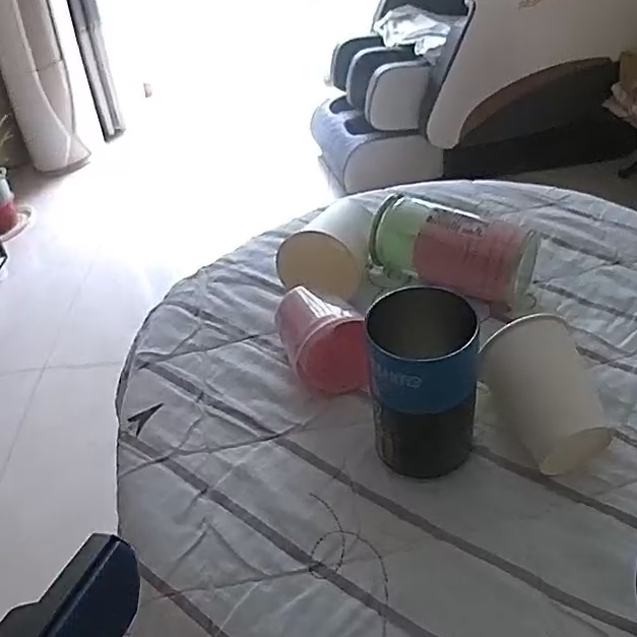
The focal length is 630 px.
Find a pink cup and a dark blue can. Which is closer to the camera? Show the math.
Pink cup: at (321, 336), depth ≈ 42.6 cm
Dark blue can: at (423, 331), depth ≈ 37.4 cm
Depths: 37.4 < 42.6
Closer to the camera: dark blue can
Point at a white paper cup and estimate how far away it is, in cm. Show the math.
Pixel: (540, 382)
Edges: (510, 324), (583, 463)
Apparent size = √((583 - 510)² + (463 - 324)²) = 157 px
Physical size ≈ 10.2 cm
Depth = focal length · physical size / apparent size = 630 · 10.2 / 157 = 40.9 cm
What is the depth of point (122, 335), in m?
1.621
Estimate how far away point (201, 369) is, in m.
0.484
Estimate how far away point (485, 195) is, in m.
0.645
